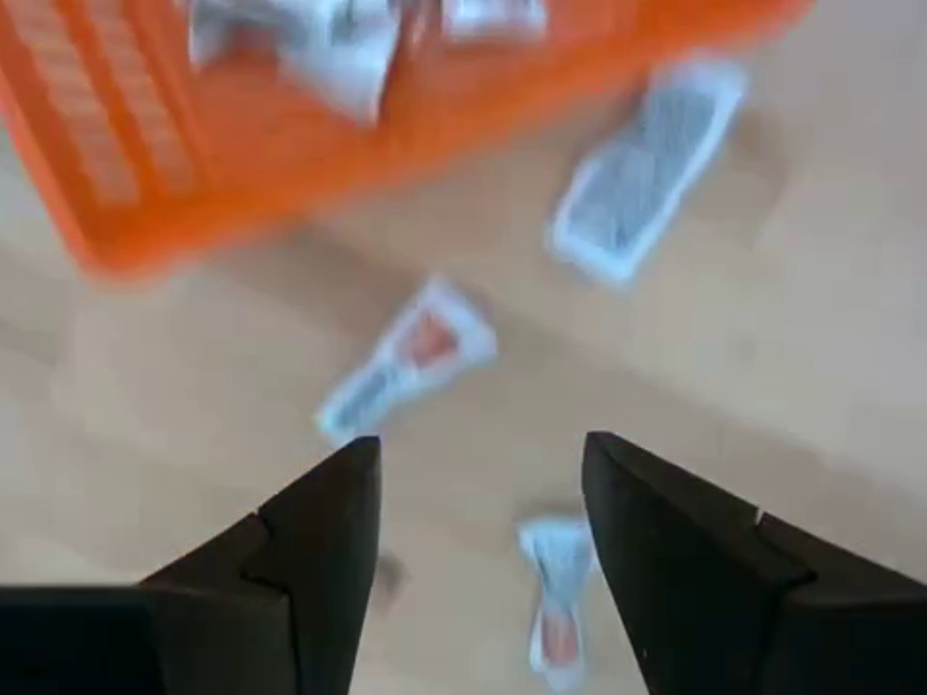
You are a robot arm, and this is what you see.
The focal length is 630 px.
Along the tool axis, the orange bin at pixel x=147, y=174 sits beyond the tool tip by 0.061 metres.
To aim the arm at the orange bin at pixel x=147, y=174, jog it 0.077 metres left and 0.042 metres up.
